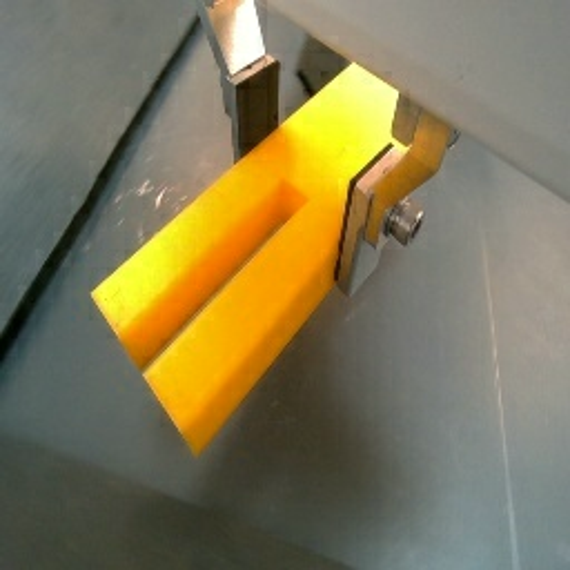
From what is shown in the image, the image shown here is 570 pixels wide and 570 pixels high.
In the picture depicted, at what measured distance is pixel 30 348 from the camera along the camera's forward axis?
0.186 m

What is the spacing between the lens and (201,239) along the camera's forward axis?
0.397ft

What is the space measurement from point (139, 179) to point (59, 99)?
0.060 meters

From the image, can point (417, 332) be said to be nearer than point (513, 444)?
No

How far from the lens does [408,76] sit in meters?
0.061

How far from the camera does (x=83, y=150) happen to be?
0.229 m

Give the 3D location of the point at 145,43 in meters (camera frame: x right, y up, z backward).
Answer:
(-0.109, 0.150, -0.284)

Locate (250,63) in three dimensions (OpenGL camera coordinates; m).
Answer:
(-0.010, 0.063, -0.129)

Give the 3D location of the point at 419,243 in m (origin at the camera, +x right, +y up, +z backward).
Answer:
(0.086, 0.020, -0.212)

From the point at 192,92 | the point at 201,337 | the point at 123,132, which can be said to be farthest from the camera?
the point at 192,92

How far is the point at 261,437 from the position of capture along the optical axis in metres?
0.162

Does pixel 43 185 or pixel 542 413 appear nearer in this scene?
pixel 542 413

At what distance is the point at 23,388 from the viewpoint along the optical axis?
17.6cm

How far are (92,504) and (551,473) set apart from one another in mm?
192

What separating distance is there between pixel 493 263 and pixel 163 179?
21.6 cm

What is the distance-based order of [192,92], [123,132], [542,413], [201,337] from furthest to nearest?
[192,92]
[123,132]
[542,413]
[201,337]

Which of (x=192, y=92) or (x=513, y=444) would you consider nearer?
(x=513, y=444)

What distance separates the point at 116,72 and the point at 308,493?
25.5 centimetres

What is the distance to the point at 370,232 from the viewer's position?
106mm

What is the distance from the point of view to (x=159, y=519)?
0.437 feet

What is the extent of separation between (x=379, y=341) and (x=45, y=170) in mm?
211

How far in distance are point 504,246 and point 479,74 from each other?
0.191 metres

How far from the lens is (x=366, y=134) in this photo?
147 millimetres
